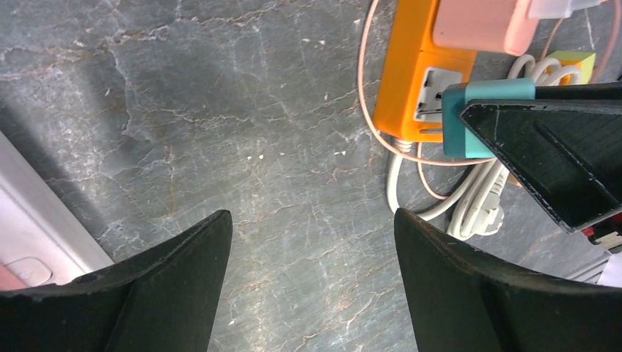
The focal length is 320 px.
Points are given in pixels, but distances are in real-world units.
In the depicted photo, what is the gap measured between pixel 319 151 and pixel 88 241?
0.139 m

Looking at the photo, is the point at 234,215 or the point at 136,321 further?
the point at 234,215

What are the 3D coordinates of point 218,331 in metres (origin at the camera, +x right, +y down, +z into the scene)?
(-0.073, 0.116, 0.236)

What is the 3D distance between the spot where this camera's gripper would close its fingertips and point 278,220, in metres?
0.077

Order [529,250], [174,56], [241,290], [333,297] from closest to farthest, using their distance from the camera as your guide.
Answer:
[174,56]
[241,290]
[333,297]
[529,250]

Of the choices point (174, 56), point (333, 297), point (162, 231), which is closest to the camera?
point (174, 56)

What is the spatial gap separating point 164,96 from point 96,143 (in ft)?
0.130

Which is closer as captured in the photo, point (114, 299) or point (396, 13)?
point (114, 299)

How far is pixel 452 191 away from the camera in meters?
0.306

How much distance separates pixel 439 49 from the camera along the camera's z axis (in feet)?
0.624

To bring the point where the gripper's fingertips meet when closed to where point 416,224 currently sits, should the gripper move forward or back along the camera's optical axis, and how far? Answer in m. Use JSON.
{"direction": "back", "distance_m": 0.029}

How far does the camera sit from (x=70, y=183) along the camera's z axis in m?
0.154

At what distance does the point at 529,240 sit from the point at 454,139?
348 mm

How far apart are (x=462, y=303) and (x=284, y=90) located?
146 millimetres

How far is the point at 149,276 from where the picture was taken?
0.248 feet

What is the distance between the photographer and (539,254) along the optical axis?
0.470m

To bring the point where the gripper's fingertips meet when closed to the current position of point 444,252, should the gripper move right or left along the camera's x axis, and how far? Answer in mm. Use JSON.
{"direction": "right", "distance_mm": 40}

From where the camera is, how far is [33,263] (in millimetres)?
133

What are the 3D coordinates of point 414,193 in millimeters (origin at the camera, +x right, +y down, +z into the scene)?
(87, 15, 279)

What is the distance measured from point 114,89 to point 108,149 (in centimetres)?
3.0

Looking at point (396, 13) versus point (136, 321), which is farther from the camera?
point (396, 13)

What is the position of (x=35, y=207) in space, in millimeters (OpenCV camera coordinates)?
(-115, 13, 129)

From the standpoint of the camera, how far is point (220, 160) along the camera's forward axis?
18.5 centimetres

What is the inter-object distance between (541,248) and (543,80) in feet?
1.032

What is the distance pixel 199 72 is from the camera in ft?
0.532

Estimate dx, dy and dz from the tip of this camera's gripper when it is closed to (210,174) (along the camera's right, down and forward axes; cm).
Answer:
(-6.0, -2.0, 3.7)

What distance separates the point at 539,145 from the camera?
0.157 m
